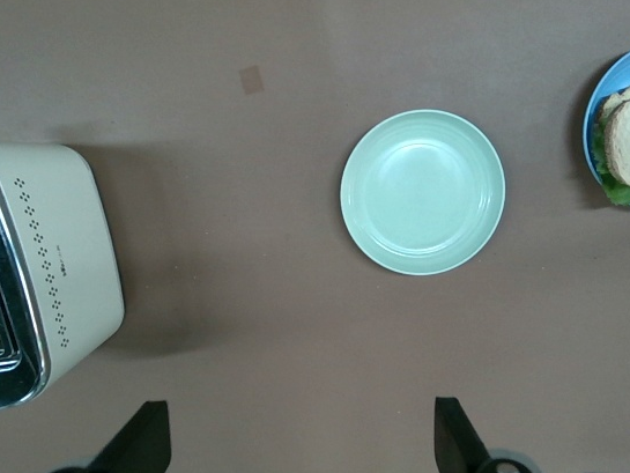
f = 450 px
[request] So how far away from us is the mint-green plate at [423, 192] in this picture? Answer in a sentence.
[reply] From where the picture was taken, the mint-green plate at [423, 192] is about 54.8 cm away.
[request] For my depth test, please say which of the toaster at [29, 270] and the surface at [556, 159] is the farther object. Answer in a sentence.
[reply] Of the toaster at [29, 270] and the surface at [556, 159], the more distant from the viewpoint is the surface at [556, 159].
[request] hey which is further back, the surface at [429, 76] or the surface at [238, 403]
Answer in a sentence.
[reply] Of the surface at [429, 76] and the surface at [238, 403], the one farther from the camera is the surface at [238, 403].
